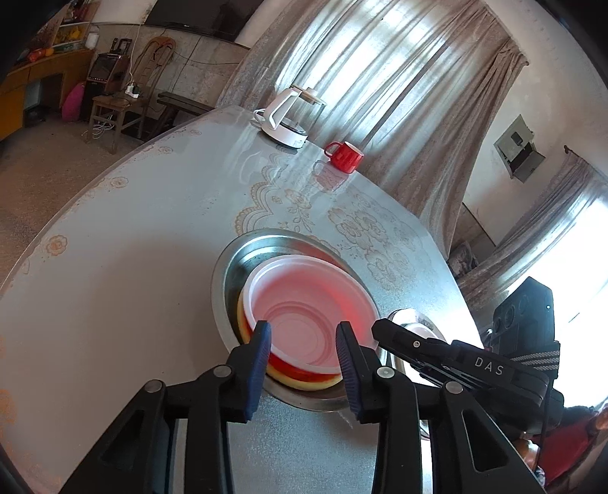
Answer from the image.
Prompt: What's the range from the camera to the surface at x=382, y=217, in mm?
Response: About 650 mm

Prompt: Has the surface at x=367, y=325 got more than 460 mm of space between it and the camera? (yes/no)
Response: No

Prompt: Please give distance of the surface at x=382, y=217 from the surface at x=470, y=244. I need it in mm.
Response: About 2700 mm

